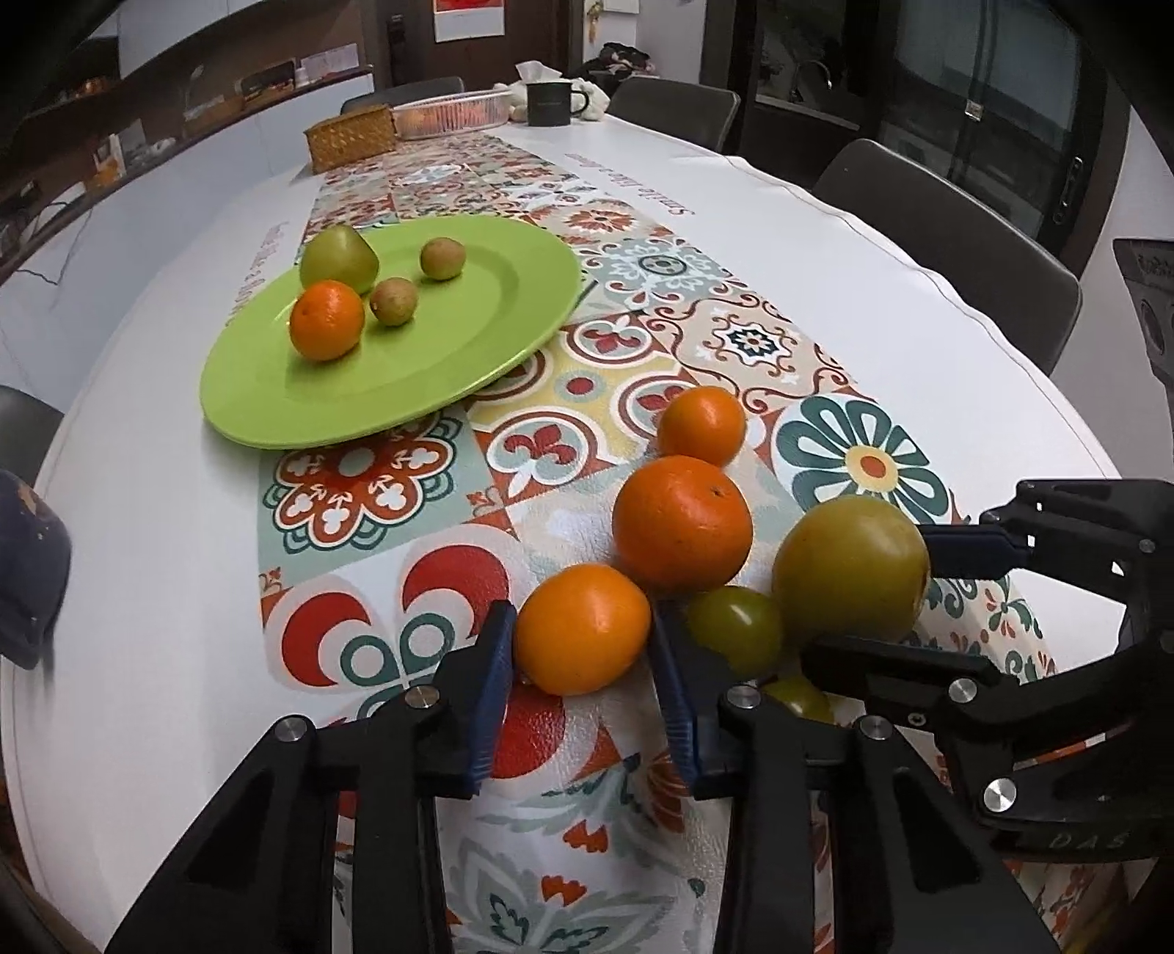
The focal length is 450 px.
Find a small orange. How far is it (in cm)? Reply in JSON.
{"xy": [582, 630], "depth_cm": 10.2}
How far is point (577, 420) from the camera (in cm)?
17.8
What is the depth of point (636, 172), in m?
0.41
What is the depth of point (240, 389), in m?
0.17
